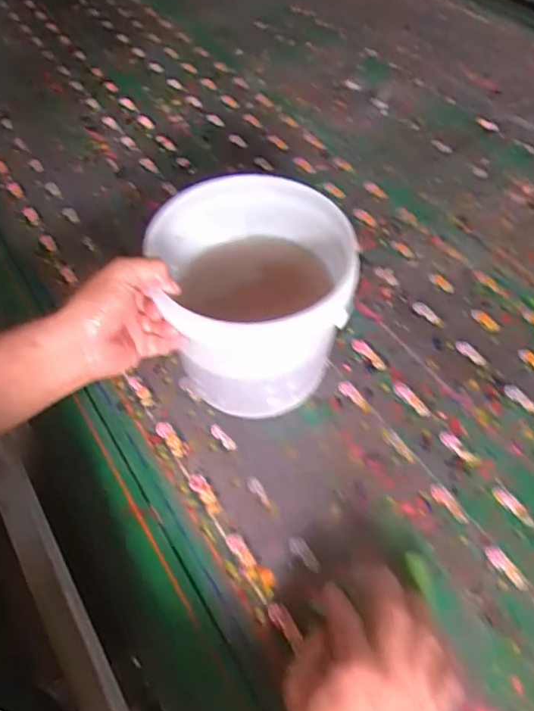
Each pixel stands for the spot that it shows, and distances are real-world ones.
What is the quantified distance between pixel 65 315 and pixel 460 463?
42.7 cm

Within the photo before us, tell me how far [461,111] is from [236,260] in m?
0.623

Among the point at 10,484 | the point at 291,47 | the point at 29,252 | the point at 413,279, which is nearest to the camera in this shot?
the point at 10,484

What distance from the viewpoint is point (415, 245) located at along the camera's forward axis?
77.2cm

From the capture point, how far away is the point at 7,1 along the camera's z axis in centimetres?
123.9

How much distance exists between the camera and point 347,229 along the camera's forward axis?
22.82 inches

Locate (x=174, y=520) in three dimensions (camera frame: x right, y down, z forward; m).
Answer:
(-0.095, 0.170, 0.557)

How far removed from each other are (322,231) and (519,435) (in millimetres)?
311

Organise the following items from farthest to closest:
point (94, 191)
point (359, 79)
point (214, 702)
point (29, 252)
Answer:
point (359, 79) > point (94, 191) > point (29, 252) > point (214, 702)

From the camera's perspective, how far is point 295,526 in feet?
1.789

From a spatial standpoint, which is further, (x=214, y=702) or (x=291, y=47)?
(x=291, y=47)

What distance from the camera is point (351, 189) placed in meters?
0.843

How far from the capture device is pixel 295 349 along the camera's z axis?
1.626ft

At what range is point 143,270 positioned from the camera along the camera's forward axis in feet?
1.547

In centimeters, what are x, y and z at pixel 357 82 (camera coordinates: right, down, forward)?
(18.3, -54.9, 108.4)

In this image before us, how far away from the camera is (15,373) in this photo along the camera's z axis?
0.431 meters

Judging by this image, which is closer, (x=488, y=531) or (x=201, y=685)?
(x=201, y=685)

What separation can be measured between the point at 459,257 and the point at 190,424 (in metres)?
0.465

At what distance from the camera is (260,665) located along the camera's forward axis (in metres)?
0.492

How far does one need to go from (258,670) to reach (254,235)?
0.445 metres

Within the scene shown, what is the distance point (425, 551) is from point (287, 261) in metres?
0.333

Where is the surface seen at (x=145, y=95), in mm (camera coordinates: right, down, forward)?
(-238, -507, 1054)

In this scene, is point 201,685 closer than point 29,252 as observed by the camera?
Yes
